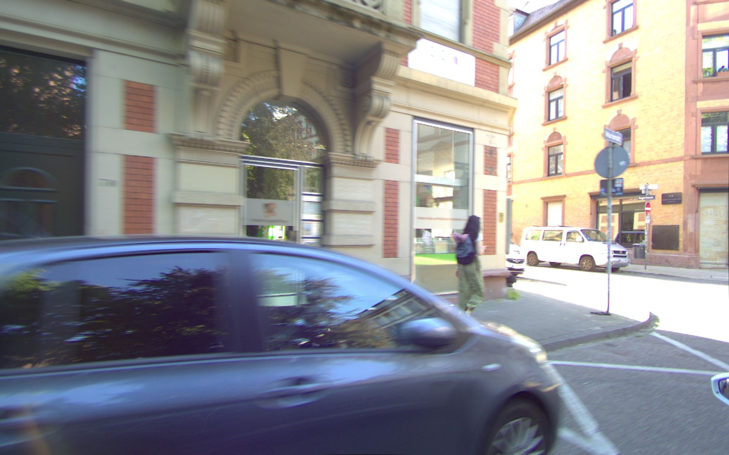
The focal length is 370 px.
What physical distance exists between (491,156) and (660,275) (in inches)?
403

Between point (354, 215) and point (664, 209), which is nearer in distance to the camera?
point (354, 215)

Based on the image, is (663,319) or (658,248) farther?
(658,248)

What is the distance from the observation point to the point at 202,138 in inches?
197

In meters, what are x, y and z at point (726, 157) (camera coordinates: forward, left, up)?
(16.19, -15.54, 3.01)

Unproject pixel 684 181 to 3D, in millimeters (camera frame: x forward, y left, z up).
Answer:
(16641, -14133, 2083)

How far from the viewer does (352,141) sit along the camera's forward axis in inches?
245

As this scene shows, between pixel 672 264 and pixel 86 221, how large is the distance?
21.2 metres

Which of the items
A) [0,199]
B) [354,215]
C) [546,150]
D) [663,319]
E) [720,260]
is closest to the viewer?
[0,199]

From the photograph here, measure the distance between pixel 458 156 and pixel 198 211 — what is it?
5351mm

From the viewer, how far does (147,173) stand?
4.85 metres

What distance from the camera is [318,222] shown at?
6324 mm

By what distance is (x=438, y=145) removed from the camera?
30.0 feet

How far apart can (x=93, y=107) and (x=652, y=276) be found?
16.3m

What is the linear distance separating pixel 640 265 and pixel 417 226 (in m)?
14.7

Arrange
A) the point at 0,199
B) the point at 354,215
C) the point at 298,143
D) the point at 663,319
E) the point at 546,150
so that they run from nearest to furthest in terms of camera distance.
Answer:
1. the point at 0,199
2. the point at 354,215
3. the point at 663,319
4. the point at 298,143
5. the point at 546,150

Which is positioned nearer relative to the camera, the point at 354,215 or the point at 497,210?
the point at 354,215

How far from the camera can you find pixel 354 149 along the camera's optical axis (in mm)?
6253

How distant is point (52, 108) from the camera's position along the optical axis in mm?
8373

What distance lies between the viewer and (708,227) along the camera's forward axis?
1654cm

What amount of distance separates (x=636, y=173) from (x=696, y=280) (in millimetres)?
7859

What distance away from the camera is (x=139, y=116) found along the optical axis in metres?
4.83

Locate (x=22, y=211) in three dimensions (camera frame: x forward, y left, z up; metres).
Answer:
(4.40, 4.06, 0.21)
